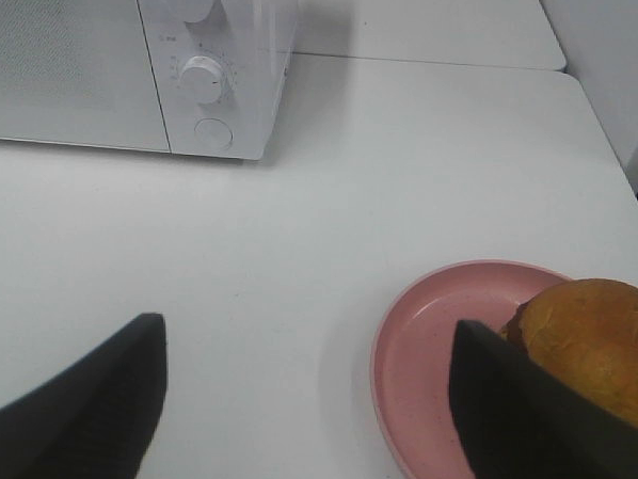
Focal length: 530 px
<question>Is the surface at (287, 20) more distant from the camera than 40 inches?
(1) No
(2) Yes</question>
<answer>1</answer>
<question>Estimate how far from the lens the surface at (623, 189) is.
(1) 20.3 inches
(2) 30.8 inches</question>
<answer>1</answer>
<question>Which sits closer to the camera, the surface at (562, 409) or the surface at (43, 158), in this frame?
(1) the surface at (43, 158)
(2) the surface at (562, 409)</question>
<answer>2</answer>
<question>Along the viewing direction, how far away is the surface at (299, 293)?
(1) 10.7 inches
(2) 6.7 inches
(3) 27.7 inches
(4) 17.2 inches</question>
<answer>4</answer>
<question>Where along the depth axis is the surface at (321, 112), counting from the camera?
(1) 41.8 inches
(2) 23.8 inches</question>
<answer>2</answer>
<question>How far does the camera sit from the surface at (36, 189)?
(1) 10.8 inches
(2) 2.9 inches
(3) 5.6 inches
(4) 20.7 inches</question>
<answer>4</answer>
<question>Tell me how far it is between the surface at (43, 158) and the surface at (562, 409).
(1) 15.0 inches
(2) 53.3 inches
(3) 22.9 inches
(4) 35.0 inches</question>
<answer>3</answer>
